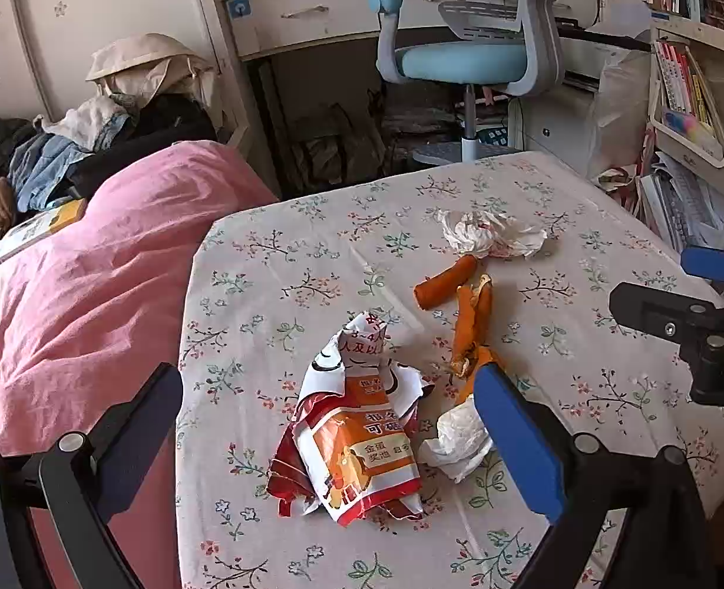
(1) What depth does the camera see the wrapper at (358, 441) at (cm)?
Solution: 18.6
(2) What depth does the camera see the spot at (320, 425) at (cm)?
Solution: 20.3
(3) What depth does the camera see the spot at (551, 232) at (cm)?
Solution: 34.6
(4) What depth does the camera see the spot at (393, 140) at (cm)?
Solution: 126.5
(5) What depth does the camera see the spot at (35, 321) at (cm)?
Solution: 26.1
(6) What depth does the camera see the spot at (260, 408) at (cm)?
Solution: 24.1
